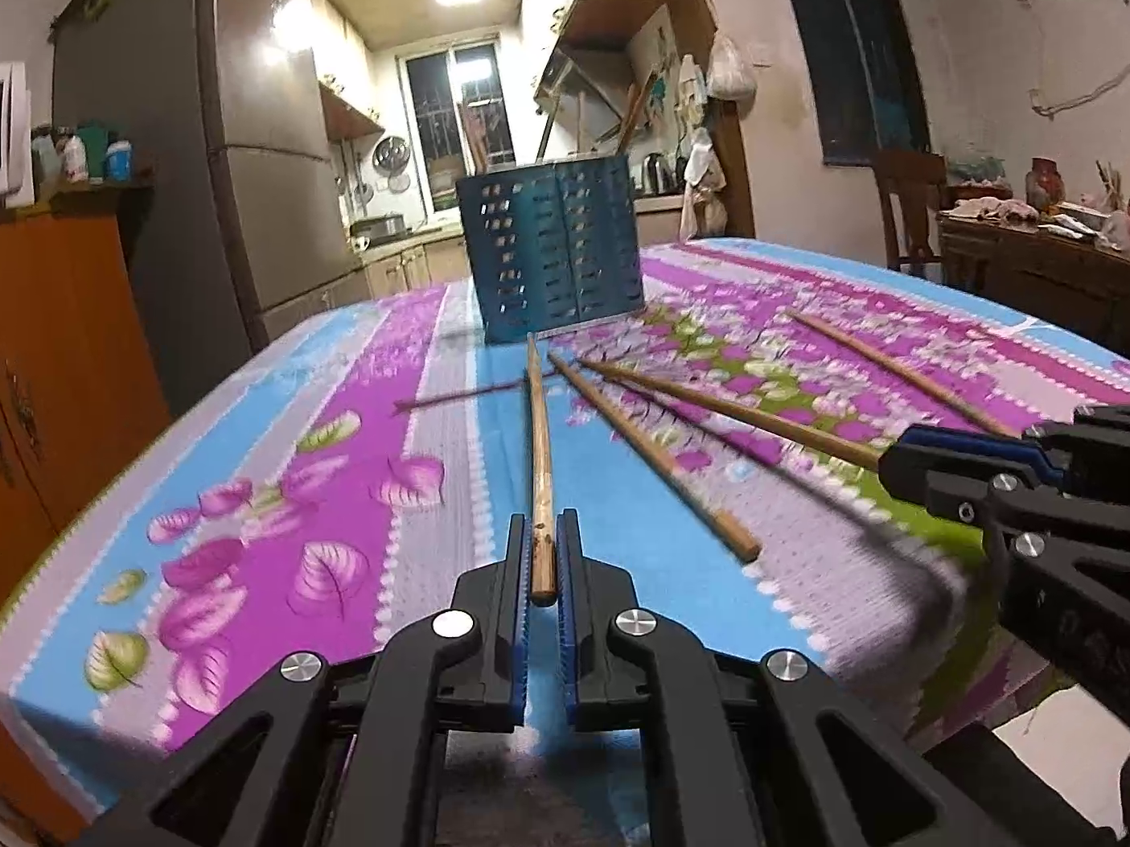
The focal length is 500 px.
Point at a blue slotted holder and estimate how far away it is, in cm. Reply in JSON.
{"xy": [552, 248], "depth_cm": 38.1}
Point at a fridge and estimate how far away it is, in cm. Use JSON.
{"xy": [182, 67], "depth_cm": 65.5}
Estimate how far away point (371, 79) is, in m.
2.81
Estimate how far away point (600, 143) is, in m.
2.73
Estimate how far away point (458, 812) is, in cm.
8.5
